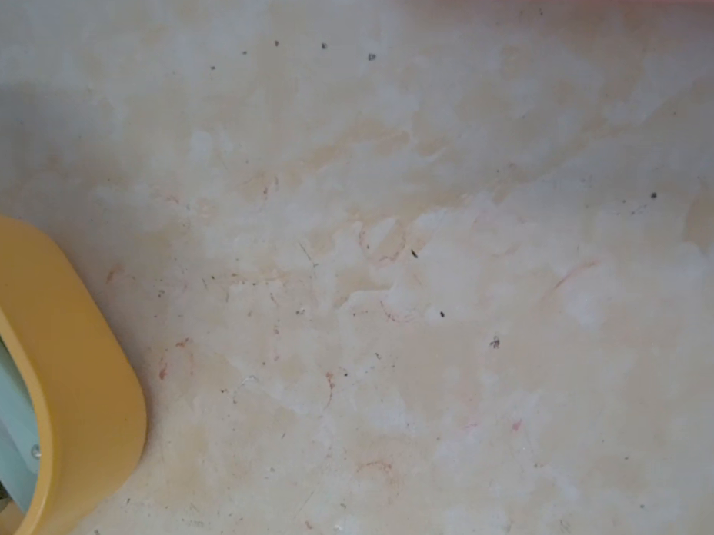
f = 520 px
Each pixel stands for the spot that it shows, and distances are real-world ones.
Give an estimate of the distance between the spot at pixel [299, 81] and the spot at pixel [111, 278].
Approximately 131 millimeters.
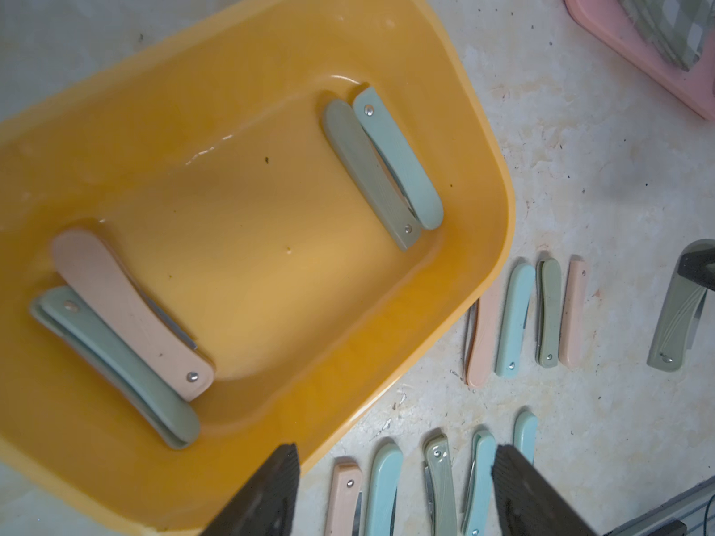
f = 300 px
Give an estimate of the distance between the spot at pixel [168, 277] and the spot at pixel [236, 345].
Approximately 52 millimeters.
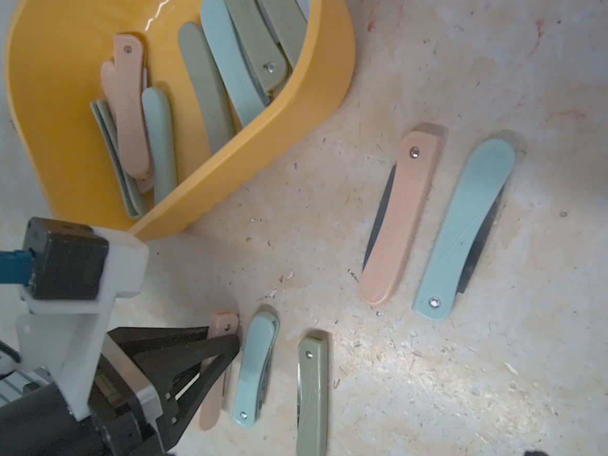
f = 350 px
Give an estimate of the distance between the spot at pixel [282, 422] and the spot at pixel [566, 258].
Approximately 227 millimeters.
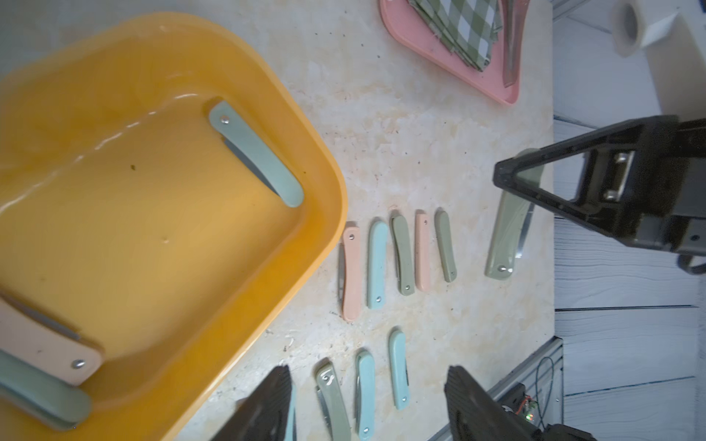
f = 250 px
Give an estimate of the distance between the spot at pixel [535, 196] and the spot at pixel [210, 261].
Approximately 247 millimeters.
